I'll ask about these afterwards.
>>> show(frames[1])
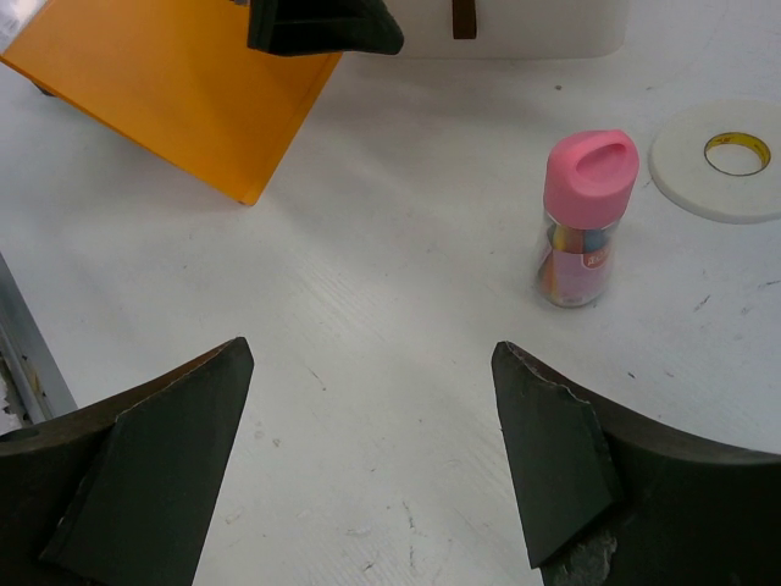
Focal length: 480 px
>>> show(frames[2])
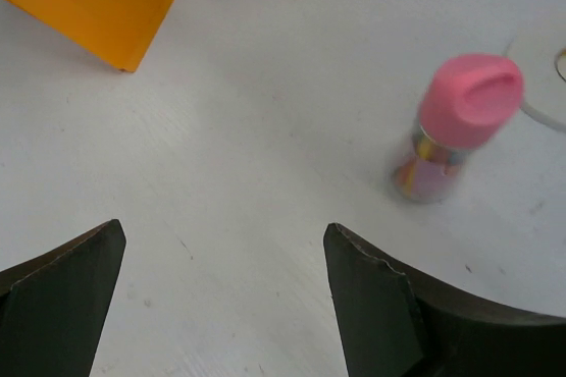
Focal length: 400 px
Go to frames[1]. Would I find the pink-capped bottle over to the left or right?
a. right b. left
a. right
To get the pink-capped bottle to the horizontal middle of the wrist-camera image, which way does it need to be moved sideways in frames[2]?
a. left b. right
a. left
